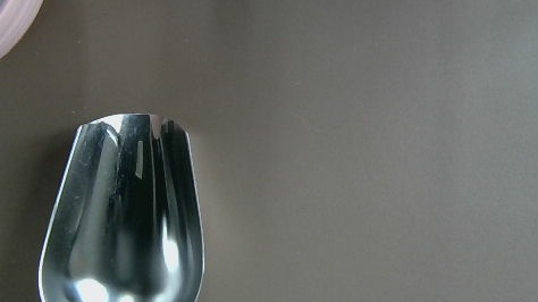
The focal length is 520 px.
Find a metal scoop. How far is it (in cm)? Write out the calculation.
Location: (122, 260)
Endpoints: (42, 252), (198, 291)
Apparent size = √((198 − 42)² + (291 − 252)²) = 161 px
True size ≈ 9.7 cm
Depth = focal length × true size ÷ apparent size = 520 × 9.7 ÷ 161 = 31.3 cm
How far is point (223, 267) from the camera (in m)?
0.354
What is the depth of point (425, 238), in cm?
35.8
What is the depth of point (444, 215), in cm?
35.8
